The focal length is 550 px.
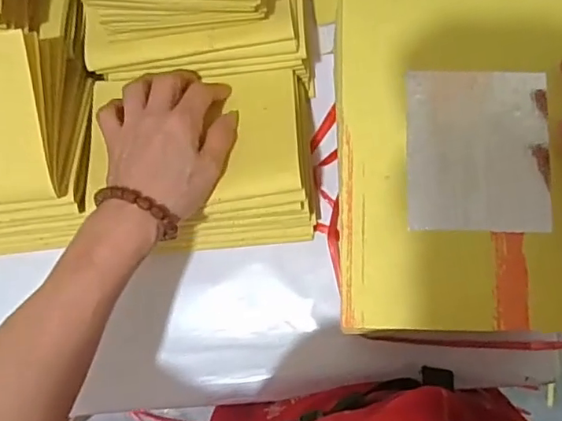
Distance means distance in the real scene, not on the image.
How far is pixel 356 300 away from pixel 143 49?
0.821ft

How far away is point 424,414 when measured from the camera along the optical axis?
33.0 cm

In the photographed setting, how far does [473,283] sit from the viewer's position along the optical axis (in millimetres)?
333

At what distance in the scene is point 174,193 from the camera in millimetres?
362

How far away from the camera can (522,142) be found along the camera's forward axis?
13.41 inches

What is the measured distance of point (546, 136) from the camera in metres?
0.338

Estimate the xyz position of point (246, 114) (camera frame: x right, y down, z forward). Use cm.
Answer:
(-2.5, -7.5, 42.7)

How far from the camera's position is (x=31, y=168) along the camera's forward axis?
0.387 metres

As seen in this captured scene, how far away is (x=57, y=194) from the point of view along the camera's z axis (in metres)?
0.392

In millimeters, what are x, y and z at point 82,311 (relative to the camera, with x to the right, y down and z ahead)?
(-114, 58, 329)

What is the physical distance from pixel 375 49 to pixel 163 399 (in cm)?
32.3

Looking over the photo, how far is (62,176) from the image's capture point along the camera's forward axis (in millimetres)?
397

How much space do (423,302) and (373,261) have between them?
39 millimetres

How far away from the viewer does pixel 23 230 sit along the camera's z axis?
43.8 centimetres

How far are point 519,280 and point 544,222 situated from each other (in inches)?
1.55

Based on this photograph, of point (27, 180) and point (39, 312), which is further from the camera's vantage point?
point (27, 180)

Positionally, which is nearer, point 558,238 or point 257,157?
point 558,238

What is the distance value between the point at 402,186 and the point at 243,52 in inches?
6.55

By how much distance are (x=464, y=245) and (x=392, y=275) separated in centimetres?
4.8

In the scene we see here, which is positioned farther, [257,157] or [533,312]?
[257,157]

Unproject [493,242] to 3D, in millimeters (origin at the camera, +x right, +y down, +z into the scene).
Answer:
(130, 19, 331)
